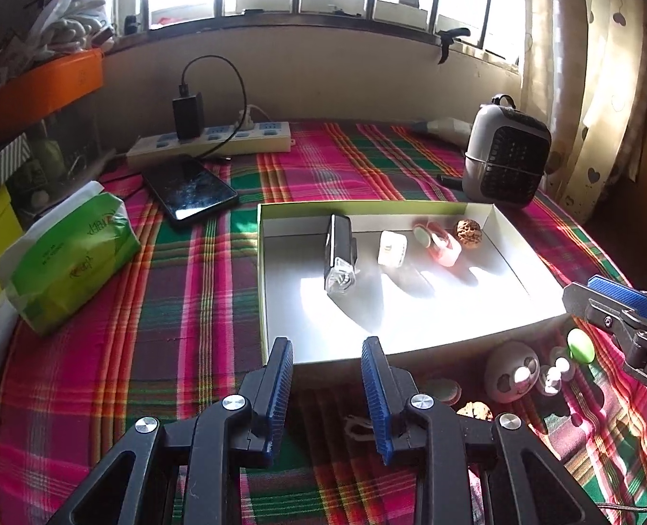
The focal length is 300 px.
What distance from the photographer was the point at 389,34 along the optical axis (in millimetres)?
437

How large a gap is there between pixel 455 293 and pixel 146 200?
346 millimetres

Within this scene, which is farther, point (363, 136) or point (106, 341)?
point (363, 136)

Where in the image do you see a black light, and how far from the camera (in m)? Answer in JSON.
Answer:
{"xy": [339, 252], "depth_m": 0.213}

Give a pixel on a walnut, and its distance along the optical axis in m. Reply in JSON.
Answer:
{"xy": [469, 231], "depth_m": 0.255}

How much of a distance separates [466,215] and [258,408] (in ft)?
0.92

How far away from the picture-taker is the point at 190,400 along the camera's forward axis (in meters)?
0.15

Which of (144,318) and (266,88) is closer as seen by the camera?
(144,318)

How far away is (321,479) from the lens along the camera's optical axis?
0.416 feet

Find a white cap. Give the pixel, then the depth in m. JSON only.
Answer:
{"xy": [392, 247], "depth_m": 0.228}

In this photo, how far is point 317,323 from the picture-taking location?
19.9 cm

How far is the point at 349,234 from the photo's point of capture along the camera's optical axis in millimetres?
231

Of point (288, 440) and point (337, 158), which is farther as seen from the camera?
point (337, 158)

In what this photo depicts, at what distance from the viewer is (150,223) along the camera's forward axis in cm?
27.1

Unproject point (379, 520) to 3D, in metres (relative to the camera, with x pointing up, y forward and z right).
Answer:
(-0.136, 0.109, 0.029)

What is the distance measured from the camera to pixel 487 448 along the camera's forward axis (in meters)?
0.06

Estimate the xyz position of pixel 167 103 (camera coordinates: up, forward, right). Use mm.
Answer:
(294, 432, -288)

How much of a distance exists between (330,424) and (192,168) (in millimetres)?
335

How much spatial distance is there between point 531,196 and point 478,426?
37.2 cm

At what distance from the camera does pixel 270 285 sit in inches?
8.70

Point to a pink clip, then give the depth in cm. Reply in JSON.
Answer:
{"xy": [440, 245], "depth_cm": 24.6}
